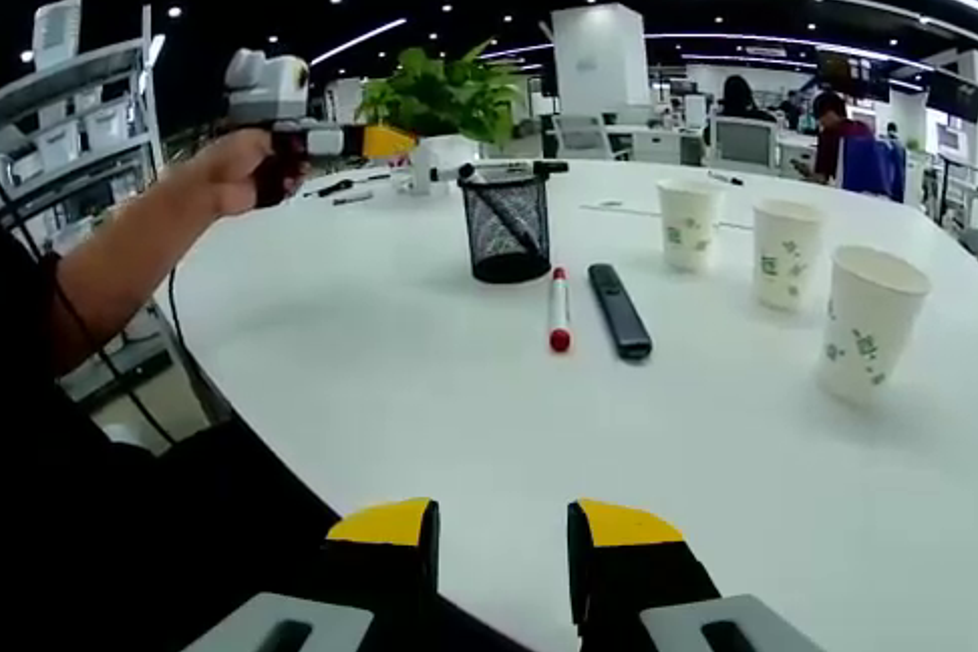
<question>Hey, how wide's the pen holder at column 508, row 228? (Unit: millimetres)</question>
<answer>About 76 millimetres.</answer>
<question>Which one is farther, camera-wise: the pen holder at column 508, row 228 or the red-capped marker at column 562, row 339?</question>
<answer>I'd go with the pen holder.</answer>
